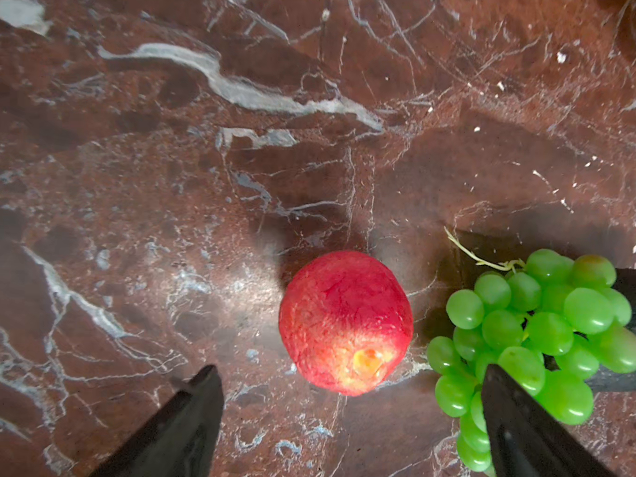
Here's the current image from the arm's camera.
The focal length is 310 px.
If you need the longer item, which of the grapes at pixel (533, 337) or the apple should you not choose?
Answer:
the grapes
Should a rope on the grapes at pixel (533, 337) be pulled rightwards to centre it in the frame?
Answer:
no
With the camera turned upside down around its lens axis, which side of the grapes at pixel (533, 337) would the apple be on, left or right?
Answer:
right
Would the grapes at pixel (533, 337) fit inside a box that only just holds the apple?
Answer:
yes
